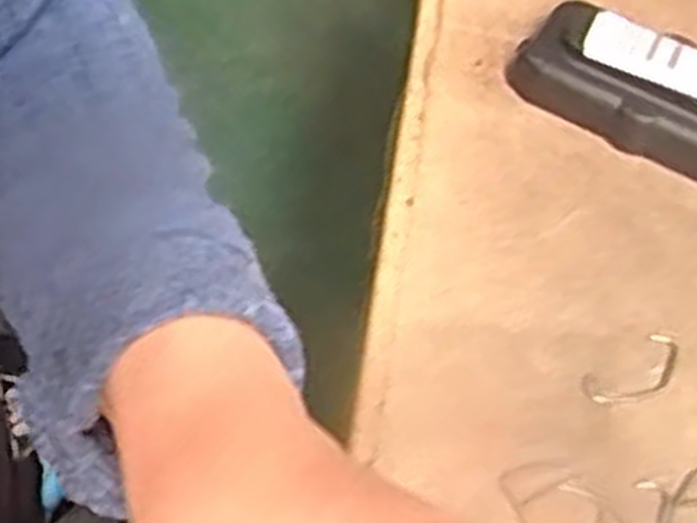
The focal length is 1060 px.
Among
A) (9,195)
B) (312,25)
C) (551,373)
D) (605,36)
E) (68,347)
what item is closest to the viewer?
(68,347)

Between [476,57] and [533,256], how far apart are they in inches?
4.04

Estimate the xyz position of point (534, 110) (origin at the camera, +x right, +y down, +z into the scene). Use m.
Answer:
(0.076, -0.063, 0.449)

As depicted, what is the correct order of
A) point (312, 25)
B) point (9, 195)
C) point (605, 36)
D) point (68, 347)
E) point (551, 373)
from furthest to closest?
point (312, 25), point (605, 36), point (551, 373), point (9, 195), point (68, 347)

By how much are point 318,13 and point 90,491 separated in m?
1.471

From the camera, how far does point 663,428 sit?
1.251 ft

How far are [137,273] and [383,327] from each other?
0.171m

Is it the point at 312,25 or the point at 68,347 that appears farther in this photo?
the point at 312,25

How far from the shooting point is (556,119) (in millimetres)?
447

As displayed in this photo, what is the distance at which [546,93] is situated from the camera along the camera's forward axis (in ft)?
1.465

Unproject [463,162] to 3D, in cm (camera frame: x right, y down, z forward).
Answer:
(4.6, -4.0, 43.1)

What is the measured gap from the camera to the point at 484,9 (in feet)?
1.569

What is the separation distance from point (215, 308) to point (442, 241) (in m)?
0.191

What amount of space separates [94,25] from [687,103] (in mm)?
239

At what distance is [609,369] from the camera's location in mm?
392

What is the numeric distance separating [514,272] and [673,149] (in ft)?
0.286

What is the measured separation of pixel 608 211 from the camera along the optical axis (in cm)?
42.6

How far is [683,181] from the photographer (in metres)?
0.437

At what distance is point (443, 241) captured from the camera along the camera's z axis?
1.353 feet

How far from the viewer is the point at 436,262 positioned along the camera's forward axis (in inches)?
16.06

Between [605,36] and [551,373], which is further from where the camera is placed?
[605,36]

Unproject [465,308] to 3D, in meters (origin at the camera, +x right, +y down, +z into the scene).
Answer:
(0.042, 0.017, 0.399)

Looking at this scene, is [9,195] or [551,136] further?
[551,136]
